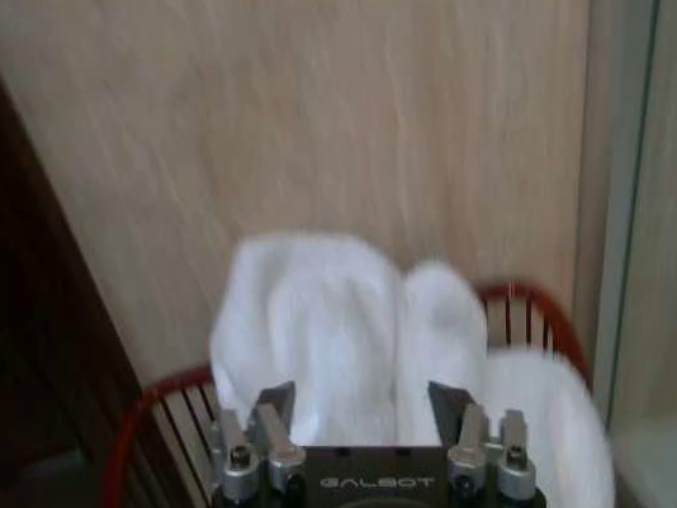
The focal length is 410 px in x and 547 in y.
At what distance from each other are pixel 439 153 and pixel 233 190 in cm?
21.1

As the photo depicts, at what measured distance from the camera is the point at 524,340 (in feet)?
1.436

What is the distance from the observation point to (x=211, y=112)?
386 millimetres

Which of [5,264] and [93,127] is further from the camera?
[5,264]

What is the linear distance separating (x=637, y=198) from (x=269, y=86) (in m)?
0.368

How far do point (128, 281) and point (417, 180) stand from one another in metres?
0.315

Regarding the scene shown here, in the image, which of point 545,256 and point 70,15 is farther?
point 545,256

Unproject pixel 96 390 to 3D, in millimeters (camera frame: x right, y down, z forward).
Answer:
(-269, 114, 455)

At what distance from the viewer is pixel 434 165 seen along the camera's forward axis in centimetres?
42.4

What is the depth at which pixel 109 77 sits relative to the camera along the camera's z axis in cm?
36.8

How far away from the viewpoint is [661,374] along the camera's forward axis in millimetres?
449

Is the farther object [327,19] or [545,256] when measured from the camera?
[545,256]

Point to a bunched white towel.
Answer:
(351, 336)

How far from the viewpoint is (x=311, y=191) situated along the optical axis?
0.422m

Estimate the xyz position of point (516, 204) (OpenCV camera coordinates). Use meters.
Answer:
(0.196, -0.041, 0.448)

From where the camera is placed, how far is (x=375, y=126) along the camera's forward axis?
40.5 cm

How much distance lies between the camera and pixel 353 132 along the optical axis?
40.5 cm

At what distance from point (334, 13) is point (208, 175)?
0.166 meters
